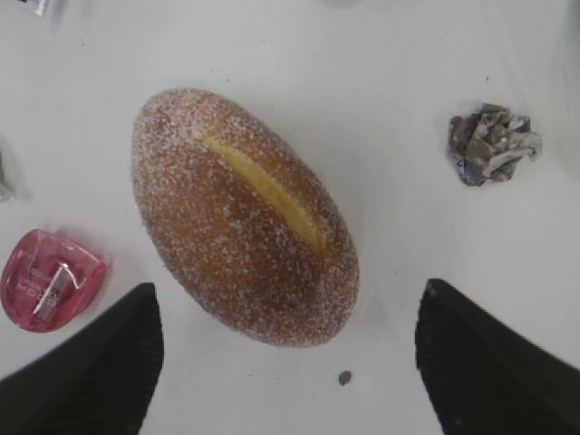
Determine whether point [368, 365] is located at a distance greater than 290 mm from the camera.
Nope
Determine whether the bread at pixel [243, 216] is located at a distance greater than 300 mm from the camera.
Nope
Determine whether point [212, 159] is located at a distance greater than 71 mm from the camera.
Yep
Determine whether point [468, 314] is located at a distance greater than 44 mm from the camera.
Yep
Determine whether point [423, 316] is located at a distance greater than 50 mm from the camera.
Yep
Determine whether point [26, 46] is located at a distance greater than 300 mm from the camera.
Nope
